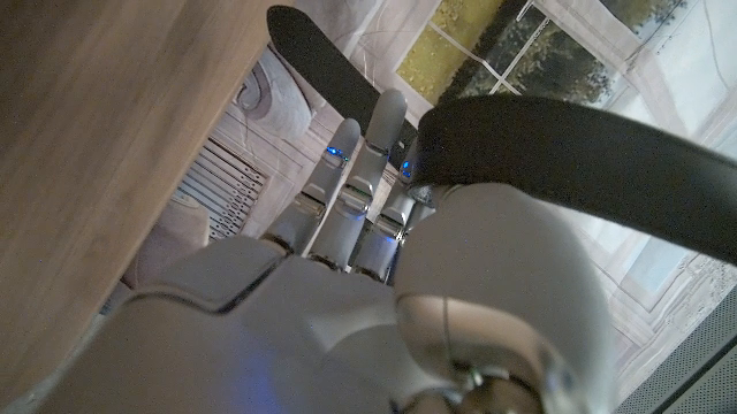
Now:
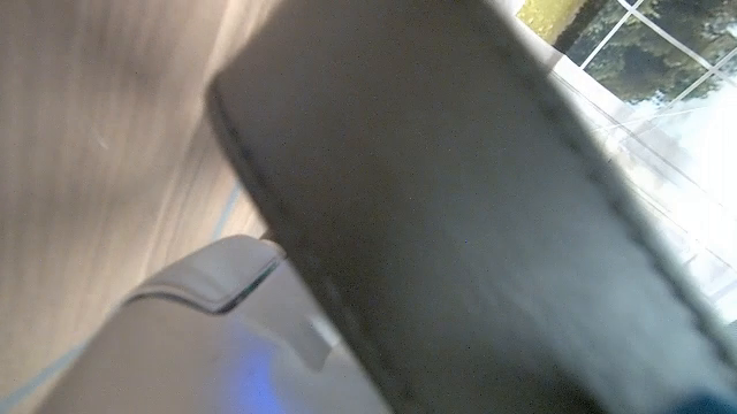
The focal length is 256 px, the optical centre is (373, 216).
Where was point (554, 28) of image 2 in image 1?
[434, 88]
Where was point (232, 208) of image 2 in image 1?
out of view
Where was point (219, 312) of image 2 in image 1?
on the gripper
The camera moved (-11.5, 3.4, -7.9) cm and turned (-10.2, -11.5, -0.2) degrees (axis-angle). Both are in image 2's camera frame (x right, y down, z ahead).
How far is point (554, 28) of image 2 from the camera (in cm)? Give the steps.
Same point in image 1: (434, 88)
Lens distortion: small, but non-square pixels can throw off triangulation
Depth by eye: about 38.0 cm
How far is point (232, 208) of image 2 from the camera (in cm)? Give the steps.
Same point in image 1: out of view, so can't triangulate
Depth by eye: about 29.0 cm
